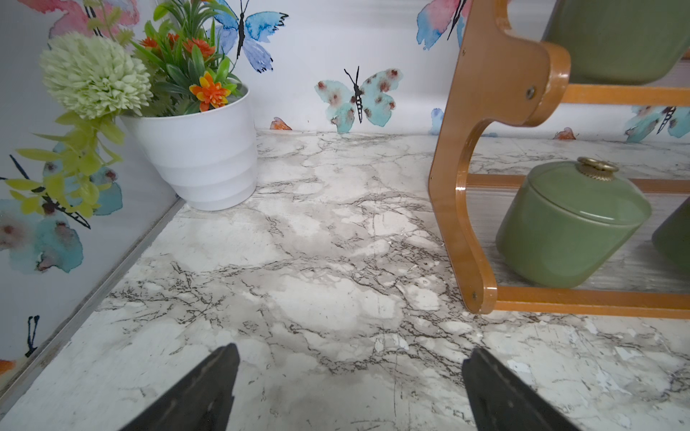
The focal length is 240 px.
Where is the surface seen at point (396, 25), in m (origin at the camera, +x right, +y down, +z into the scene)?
(0.074, -0.279, 0.372)

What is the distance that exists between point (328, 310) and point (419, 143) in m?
0.342

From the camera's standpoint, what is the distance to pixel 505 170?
0.375 m

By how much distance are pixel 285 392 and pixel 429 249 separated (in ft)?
0.587

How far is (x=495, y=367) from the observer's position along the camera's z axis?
0.259 feet

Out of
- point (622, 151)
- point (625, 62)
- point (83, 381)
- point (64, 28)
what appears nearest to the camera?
point (625, 62)

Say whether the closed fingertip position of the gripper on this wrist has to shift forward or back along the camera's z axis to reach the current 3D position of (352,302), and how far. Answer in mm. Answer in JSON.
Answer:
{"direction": "forward", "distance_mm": 119}

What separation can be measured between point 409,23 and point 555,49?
12.21 inches

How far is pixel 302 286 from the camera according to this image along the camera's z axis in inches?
8.83

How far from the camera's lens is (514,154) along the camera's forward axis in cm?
41.5

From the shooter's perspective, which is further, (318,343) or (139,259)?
(139,259)

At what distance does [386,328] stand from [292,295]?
0.086 m

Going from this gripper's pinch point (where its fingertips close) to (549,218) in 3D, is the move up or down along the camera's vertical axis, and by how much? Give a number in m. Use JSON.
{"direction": "up", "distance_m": 0.051}

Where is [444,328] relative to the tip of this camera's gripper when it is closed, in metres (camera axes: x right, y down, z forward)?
(0.078, 0.033, 0.103)

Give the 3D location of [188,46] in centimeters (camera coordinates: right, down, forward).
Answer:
(-15.7, -15.9, 23.7)

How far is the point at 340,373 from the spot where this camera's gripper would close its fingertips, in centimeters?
9.6

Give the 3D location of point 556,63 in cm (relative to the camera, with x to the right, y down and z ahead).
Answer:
(10.8, -7.6, 12.5)

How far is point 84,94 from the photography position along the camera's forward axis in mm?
177

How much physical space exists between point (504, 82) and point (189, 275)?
298mm

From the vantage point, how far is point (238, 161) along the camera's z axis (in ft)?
0.899

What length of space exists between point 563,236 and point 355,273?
0.163 m

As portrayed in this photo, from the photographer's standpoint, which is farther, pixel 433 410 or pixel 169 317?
pixel 169 317

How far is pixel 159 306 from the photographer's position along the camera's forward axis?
8.19 inches

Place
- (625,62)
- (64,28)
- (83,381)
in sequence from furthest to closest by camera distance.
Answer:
(64,28), (83,381), (625,62)

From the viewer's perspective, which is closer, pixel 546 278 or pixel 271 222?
pixel 546 278

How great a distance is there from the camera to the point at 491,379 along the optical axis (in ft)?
0.252

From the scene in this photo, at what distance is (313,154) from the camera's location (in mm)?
407
